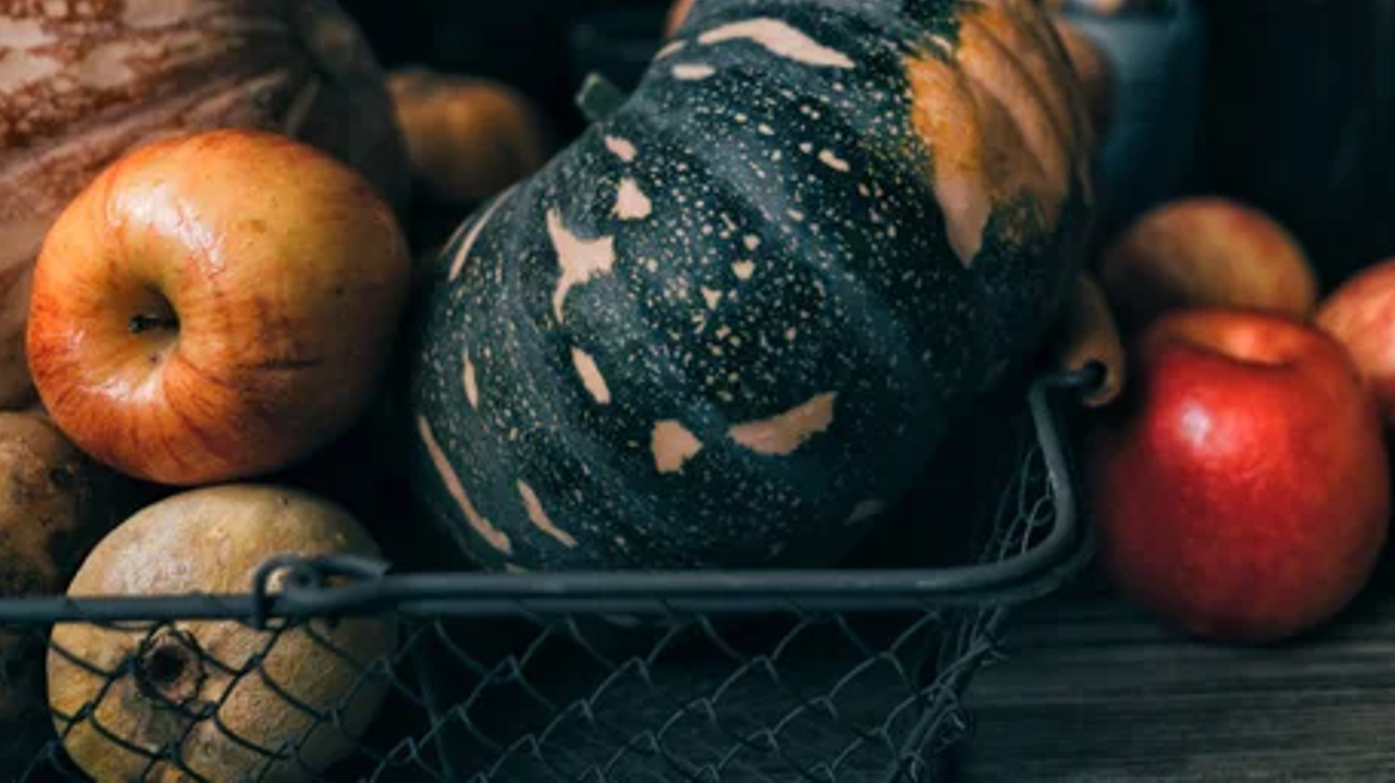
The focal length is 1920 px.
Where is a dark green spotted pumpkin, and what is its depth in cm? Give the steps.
Position in the image: (760, 267)
Edge pixels: (460, 542), (1041, 16)
Apparent size = sqrt((1041 - 460)**2 + (542 - 16)**2) = 784 px
Actual size ~ 18.3 cm
Depth = focal length * actual size / apparent size = 1920 * 18.3 / 784 = 44.8 cm
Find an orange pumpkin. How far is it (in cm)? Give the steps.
Position in the image: (466, 133)
Edge pixels: (393, 102), (539, 166)
Apparent size = sqrt((539 - 393)**2 + (166 - 102)**2) = 159 px
Actual size ~ 5.2 cm
Depth = focal length * actual size / apparent size = 1920 * 5.2 / 159 = 62.8 cm
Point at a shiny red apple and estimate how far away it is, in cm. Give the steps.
Position in the image: (215, 307)
Edge pixels: (41, 399), (393, 215)
Apparent size = sqrt((393 - 41)**2 + (399 - 215)**2) = 397 px
Actual size ~ 9.3 cm
Depth = focal length * actual size / apparent size = 1920 * 9.3 / 397 = 45.0 cm
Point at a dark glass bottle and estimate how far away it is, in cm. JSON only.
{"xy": [1298, 53], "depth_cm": 67.8}
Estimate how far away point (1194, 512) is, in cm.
50.3
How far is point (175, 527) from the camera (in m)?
0.441
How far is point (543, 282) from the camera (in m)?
0.447
